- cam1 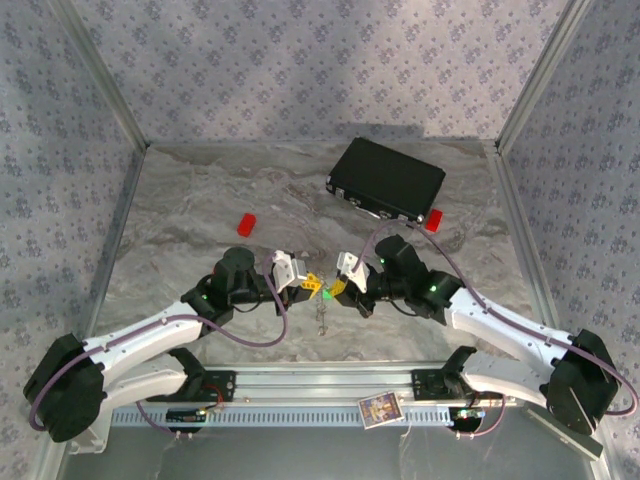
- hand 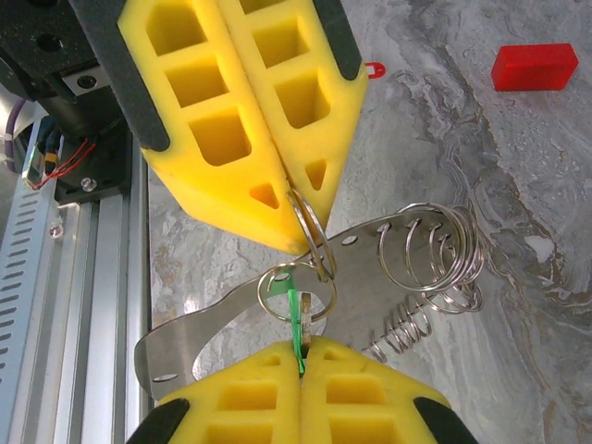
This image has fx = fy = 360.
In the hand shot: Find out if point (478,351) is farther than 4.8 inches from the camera Yes.
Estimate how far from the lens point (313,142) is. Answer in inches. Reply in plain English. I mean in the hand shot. Point (313,142) appears at a camera distance of 3.0 inches.
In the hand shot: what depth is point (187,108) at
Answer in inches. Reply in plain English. Looking through the camera, point (187,108) is about 2.8 inches away.
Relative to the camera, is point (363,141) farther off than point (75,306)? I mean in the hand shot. Yes.
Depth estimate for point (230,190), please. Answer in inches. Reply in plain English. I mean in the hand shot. Measured from the camera, point (230,190) is 2.9 inches away.
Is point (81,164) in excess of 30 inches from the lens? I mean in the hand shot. No.
